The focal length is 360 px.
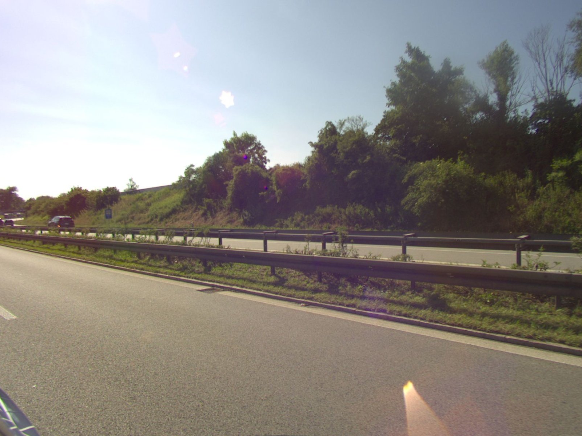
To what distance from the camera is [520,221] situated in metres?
19.4

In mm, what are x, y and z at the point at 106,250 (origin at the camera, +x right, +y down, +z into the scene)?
(-6944, 1173, 13550)

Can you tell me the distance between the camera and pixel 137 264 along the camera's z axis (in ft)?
38.6

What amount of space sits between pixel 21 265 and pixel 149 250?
594 cm

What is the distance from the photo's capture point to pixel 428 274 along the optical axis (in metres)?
5.75

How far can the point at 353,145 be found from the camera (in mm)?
27934

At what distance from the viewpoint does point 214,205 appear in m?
42.9

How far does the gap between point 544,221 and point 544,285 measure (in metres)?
17.1

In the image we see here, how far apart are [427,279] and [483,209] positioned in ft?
59.9

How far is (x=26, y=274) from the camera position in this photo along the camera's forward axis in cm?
1089

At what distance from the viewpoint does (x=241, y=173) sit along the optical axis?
120 feet

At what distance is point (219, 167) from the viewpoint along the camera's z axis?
1766 inches

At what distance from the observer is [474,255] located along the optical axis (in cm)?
1029

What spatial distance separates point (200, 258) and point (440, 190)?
16210 mm

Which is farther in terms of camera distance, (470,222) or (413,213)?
(413,213)

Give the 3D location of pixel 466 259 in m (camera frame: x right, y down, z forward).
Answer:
(4.29, 0.99, 8.92)

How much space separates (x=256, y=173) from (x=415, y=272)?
31.4 meters

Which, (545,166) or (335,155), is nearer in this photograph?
(545,166)

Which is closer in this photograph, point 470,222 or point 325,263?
point 325,263

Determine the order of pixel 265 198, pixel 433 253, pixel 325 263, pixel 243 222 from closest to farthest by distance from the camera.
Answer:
pixel 325 263
pixel 433 253
pixel 243 222
pixel 265 198

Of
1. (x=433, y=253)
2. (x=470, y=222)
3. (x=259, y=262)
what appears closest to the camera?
(x=259, y=262)

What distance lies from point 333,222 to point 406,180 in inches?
260

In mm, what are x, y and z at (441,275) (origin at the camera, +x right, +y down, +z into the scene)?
(2271, 853, 5529)
